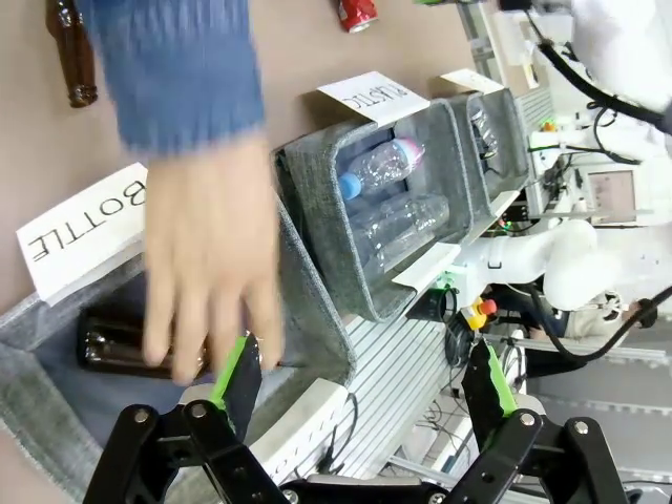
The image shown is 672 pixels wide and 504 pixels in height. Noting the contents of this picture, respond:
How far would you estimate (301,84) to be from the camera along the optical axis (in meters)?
0.446

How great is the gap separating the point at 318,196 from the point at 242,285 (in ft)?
0.627

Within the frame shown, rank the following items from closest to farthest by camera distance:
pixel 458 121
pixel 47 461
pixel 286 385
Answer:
pixel 47 461
pixel 286 385
pixel 458 121

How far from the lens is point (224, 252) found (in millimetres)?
206

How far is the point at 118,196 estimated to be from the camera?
0.260m

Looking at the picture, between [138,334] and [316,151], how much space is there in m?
0.247

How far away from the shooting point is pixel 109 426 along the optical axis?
28.9 cm

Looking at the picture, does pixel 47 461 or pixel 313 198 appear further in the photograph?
pixel 313 198

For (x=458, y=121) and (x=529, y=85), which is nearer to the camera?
(x=458, y=121)

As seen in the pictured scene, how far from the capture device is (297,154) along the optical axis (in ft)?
1.292

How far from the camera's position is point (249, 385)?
0.404ft

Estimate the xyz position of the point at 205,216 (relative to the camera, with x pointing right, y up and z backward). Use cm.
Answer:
(-7.5, 3.0, -19.5)

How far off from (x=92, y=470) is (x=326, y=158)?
0.375 metres

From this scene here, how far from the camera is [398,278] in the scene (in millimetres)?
539

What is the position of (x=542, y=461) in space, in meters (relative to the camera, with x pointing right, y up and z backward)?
(0.057, -0.055, -0.090)

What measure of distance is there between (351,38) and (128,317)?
0.502m

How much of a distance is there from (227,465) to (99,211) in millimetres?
251

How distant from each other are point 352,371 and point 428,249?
0.974 feet

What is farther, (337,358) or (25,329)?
(337,358)

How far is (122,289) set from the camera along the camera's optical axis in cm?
30.0

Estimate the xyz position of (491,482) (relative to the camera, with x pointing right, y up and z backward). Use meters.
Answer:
(0.034, -0.048, -0.073)

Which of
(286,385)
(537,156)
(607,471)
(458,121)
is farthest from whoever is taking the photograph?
(537,156)

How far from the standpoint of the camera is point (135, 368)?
0.295 m
